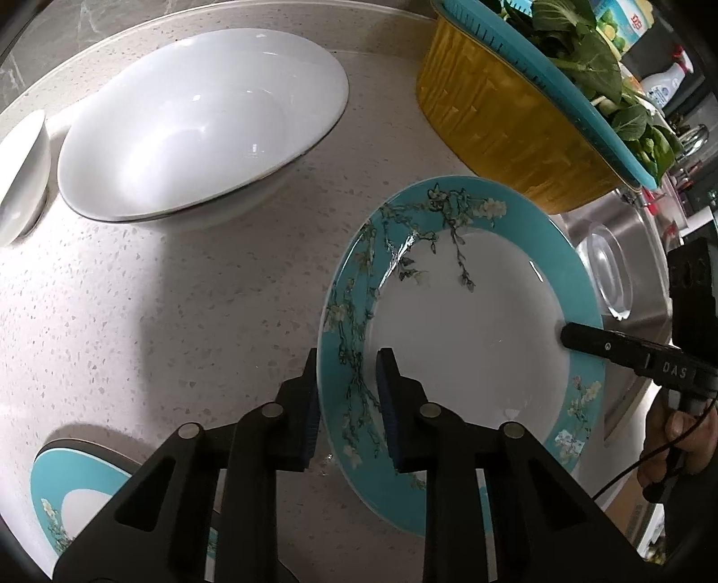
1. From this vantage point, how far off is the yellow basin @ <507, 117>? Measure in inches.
5.8 inches
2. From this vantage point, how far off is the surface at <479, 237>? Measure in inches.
6.6 inches
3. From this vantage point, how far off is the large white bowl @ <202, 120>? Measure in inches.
5.6 inches
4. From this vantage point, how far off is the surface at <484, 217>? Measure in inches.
6.5 inches
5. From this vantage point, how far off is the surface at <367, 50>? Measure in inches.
8.9 inches
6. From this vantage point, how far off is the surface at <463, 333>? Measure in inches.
5.9 inches
